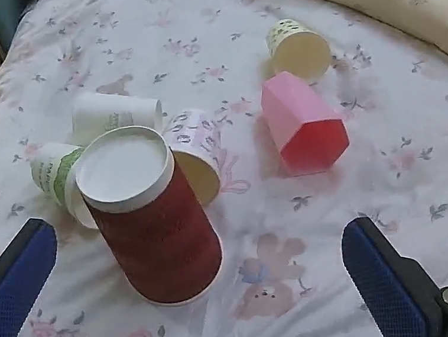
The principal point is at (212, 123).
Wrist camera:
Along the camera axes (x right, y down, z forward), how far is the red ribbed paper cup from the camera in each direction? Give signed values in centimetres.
[-3.2, 4.1, 19.1]
